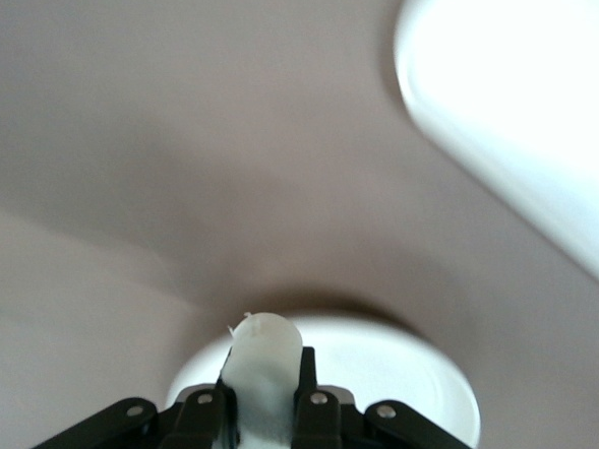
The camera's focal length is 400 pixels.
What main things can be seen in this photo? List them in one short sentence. A black gripper, a white round-ended object between its jaws, a round white dish-like object, a bright white shape with a rounded corner and a greyish surface are in view.
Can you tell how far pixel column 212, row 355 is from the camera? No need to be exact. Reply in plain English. About 249 millimetres from the camera.
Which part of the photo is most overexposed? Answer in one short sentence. The bright white shape with a rounded corner at the upper right is the most overexposed.
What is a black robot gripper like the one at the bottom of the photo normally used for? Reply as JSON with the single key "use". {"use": "grasping and holding objects"}
